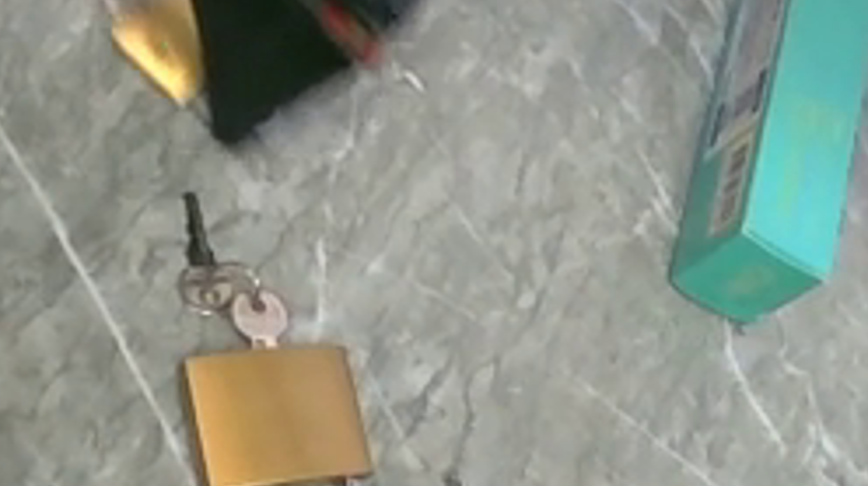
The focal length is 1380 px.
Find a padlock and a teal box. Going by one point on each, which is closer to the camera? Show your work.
Padlock: pixel (278, 410), depth ~ 43.8 cm
Teal box: pixel (761, 236), depth ~ 49.2 cm
Depths: 43.8 < 49.2
Answer: padlock
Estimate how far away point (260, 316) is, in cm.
46.1
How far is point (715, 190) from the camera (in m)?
0.527
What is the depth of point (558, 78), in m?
0.547
